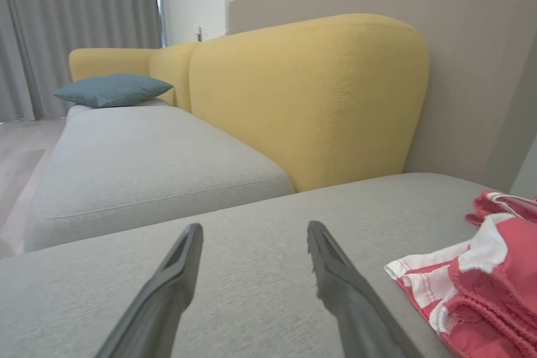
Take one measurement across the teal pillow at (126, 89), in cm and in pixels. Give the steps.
Physical size: about 65.6 cm
Edge pixels: (54, 94), (172, 86)
Apparent size = sqrt((172 - 54)^2 + (94 - 86)^2) = 118 px
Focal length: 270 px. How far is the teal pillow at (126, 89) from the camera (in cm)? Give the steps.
Distance from the camera = focal length * physical size / apparent size = 270 * 65.6 / 118 = 150.1 cm
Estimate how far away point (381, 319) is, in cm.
6.4
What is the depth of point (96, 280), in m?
0.25
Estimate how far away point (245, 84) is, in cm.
85.4
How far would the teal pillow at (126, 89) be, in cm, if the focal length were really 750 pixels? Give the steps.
Distance from the camera = focal length * physical size / apparent size = 750 * 65.6 / 118 = 416.9 cm
